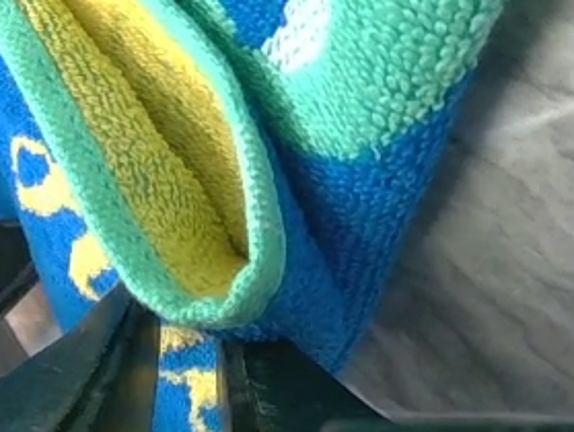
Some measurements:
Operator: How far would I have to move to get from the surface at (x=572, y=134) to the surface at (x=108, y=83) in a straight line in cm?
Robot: 7.0 centimeters
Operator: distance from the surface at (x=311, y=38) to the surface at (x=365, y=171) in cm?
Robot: 1.8 centimeters
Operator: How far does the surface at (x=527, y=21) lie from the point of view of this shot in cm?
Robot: 8.4 centimeters
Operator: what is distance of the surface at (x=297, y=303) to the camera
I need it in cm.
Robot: 11.1 centimeters
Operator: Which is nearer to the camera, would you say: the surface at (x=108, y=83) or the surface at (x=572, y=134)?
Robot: the surface at (x=572, y=134)
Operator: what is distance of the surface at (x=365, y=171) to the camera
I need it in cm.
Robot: 10.0 centimeters
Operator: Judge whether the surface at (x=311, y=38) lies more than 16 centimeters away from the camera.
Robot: no
